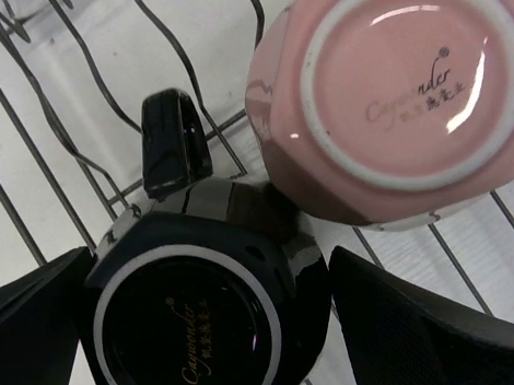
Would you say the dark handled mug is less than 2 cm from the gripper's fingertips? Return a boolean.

False

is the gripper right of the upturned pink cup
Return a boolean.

False

